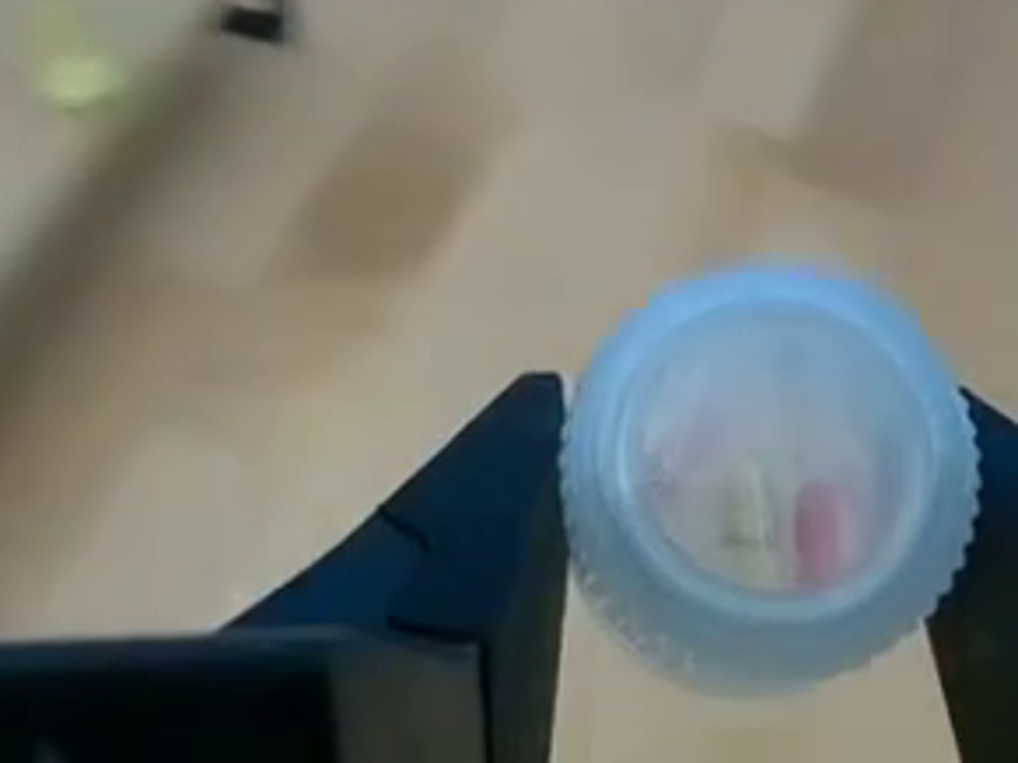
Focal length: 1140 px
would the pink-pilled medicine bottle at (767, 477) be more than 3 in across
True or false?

false

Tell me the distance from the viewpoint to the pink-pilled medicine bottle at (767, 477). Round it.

0.09 m

